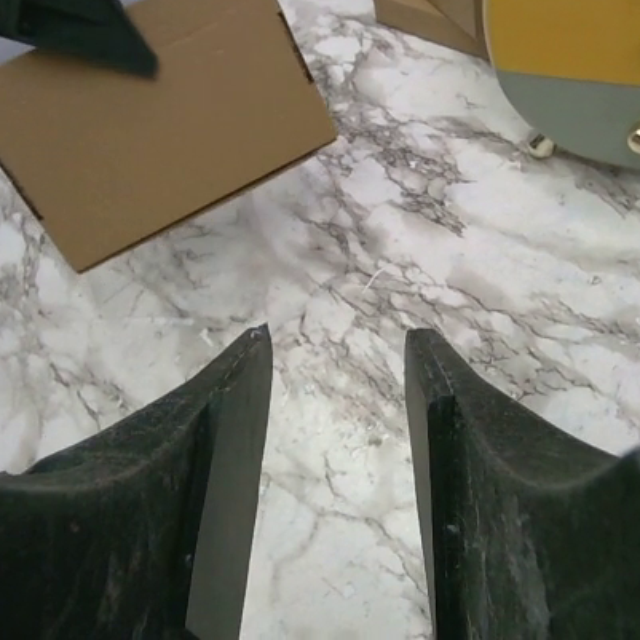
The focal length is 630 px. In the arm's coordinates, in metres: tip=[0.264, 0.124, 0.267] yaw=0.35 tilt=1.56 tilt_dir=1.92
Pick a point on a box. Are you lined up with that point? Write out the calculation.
Box: pixel (114, 157)
Going straight down, the gripper lands at: (437, 578)
Gap right in the picture: about -0.169 m
Gap up in the picture: about 0.219 m
Picture right, in the arm's axes = (cos(yaw), sin(yaw)) = (cos(0.35), sin(0.35)) = (0.939, 0.343)
Picture up, in the arm's axes = (-sin(yaw), cos(yaw)) = (-0.343, 0.939)
Move = gap right * picture right + gap up * picture up = -0.169 * (0.939, 0.343) + 0.219 * (-0.343, 0.939) = (-0.234, 0.148) m
Target = tip + move = (0.264, 0.124) + (-0.234, 0.148) = (0.030, 0.272) m
Distance to move = sqrt((-0.234)^2 + 0.148^2) = 0.277 m
Lined up (within 0.02 m)? 0.277 >= 0.02, so no
